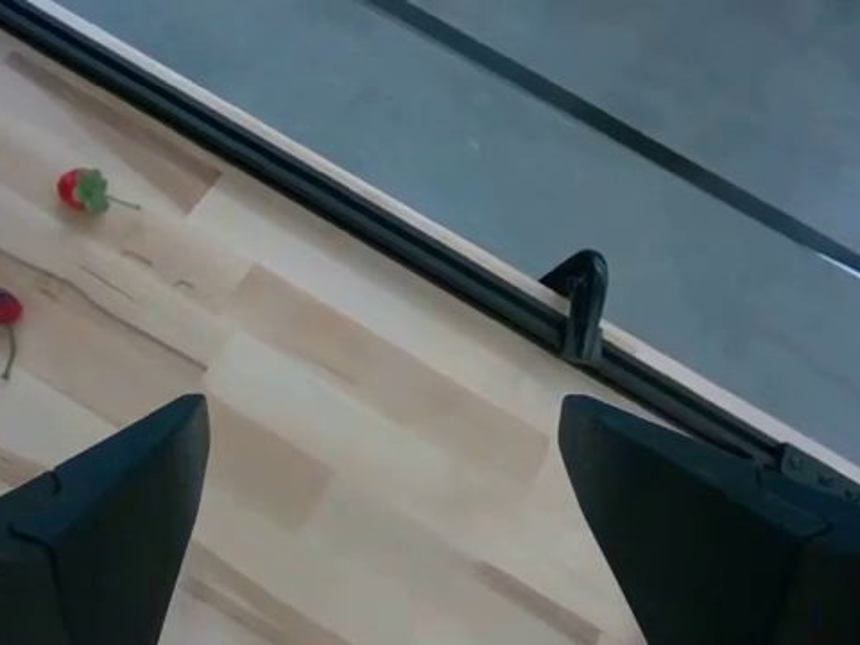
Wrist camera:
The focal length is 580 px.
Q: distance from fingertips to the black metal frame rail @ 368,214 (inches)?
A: 12
